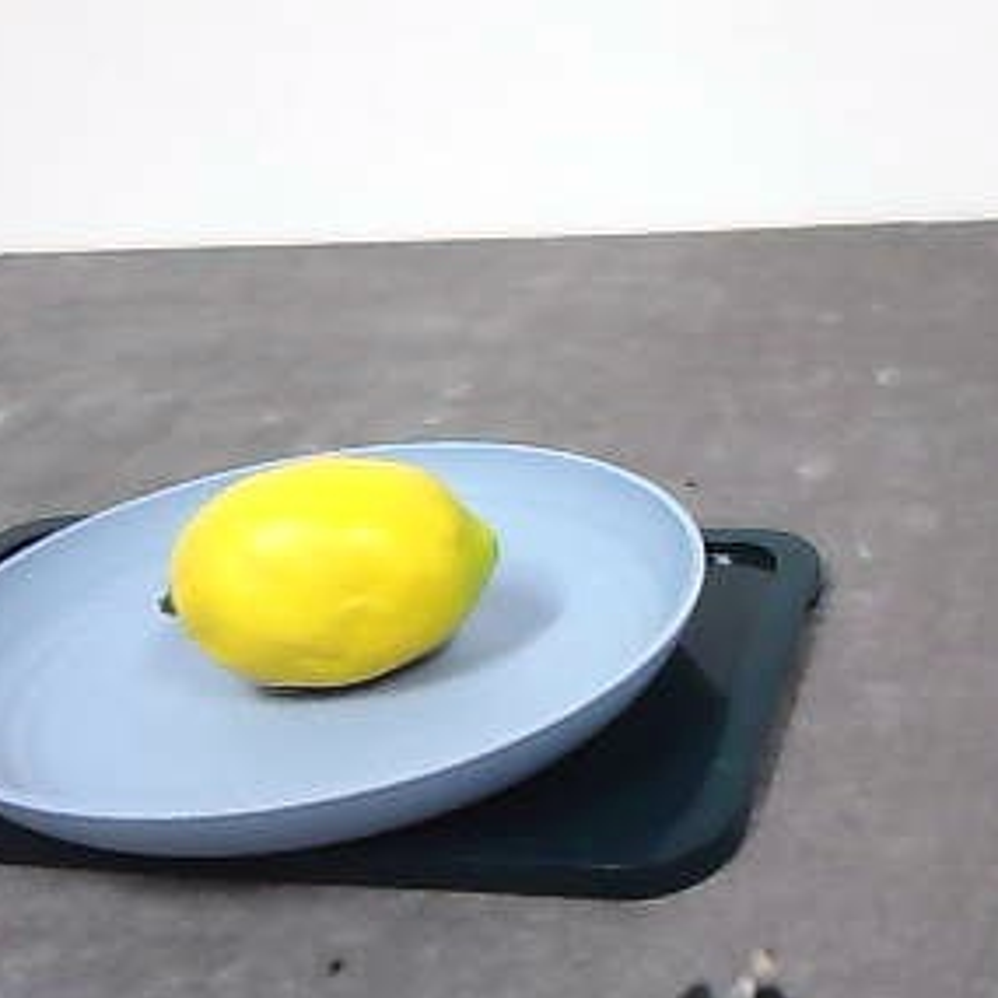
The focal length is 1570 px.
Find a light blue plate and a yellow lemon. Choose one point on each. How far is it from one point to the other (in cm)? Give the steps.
Light blue plate: pixel (40, 719), depth ≈ 40.9 cm
Yellow lemon: pixel (327, 572), depth ≈ 38.5 cm
Gap across the image ≈ 8.8 cm
Depth gap = 40.9 - 38.5 = 2.4 cm
Total distance = sqrt(gap across the image^2 + depth gap^2) = sqrt(8.8^2 + 2.4^2) = 9.1 cm
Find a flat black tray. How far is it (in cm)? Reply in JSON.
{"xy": [670, 803], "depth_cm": 36.6}
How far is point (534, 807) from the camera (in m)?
0.370
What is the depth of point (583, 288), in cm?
72.1
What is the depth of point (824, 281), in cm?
70.2
